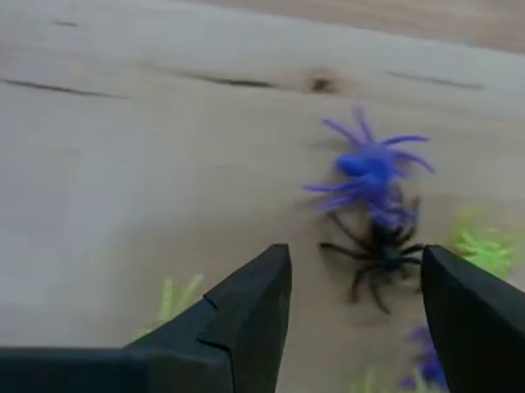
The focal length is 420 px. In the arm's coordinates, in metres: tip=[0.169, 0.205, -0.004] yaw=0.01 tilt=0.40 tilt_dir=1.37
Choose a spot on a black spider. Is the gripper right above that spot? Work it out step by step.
Black spider: pixel (384, 257)
Where the gripper would land: (356, 263)
Offset right in the picture: about 0.008 m
Offset up in the picture: about 0.002 m
Picture right, in the arm's axes = (cos(yaw), sin(yaw)) = (cos(0.01), sin(0.01)) = (1.000, 0.010)
Picture up, in the arm's axes = (-sin(yaw), cos(yaw)) = (-0.010, 1.000)
Move = offset right * picture right + offset up * picture up = 0.008 * (1.000, 0.010) + 0.002 * (-0.010, 1.000) = (0.008, 0.002) m
Target = tip + move = (0.169, 0.205) + (0.008, 0.002) = (0.177, 0.207) m
Distance to move = sqrt(0.008^2 + 0.002^2) = 0.008 m
Lined up (within 0.02 m)? 0.008 < 0.02, so yes
